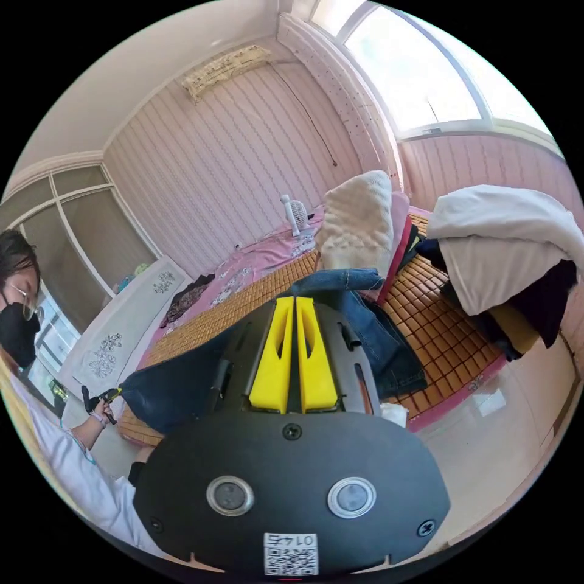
Operator: Determine the distance from the small fan at (296,214) to the cream pillow at (356,222).
1) 93.1 centimeters 2) 147.4 centimeters
Robot: 1
Operator: From the camera, how far is the point at (398,198)?
1) 21.3 centimeters 2) 37.2 centimeters 3) 12.3 centimeters
Robot: 2
Operator: Tell me if the small fan at (296,214) is beyond 60 centimeters from the camera.
1) Yes 2) No
Robot: 1
Operator: Distance of the cream pillow at (356,222) from the lens?
1) 27.4 centimeters 2) 40.4 centimeters 3) 18.5 centimeters
Robot: 2
Operator: the depth at the point at (204,318)?
1) 152.0 centimeters 2) 100.0 centimeters 3) 65.7 centimeters 4) 231.2 centimeters
Robot: 2
Operator: Figure out whether the point at (252,384) or the point at (306,150) is nearer the camera.
1) the point at (252,384) 2) the point at (306,150)
Robot: 1
